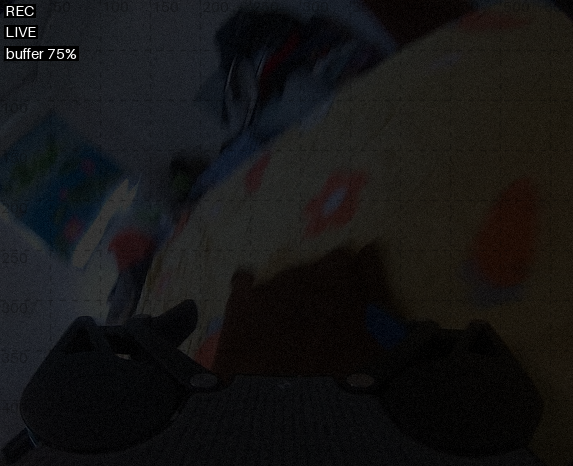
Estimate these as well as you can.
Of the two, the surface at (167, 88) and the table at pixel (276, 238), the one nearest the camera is the table at pixel (276, 238).
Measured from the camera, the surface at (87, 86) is 2.0 m away.
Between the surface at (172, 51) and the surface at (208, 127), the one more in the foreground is the surface at (172, 51).
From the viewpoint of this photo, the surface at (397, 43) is 1.6 m away.
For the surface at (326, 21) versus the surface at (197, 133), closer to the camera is the surface at (326, 21).
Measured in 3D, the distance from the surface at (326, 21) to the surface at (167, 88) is 1.6 m.
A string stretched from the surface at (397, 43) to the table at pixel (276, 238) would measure 2.2 m.
